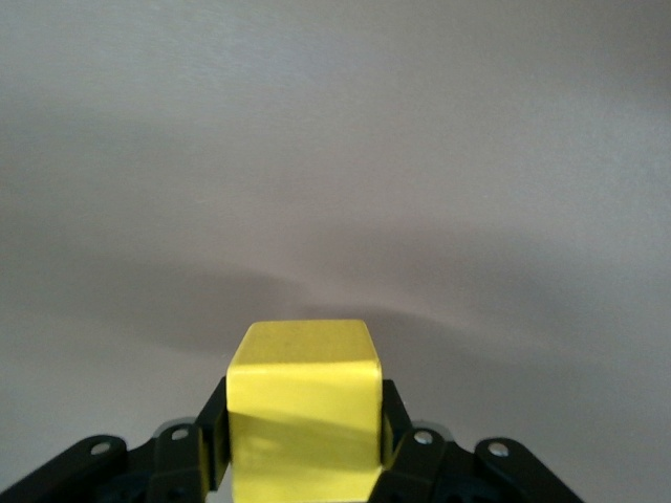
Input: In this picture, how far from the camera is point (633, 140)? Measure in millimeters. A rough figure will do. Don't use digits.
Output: Two hundred four millimetres
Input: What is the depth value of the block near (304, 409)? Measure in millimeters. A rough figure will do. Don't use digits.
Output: One hundred thirty-four millimetres
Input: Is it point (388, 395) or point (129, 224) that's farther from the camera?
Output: Point (129, 224)
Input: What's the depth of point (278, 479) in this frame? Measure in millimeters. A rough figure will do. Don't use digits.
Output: One hundred thirty-six millimetres
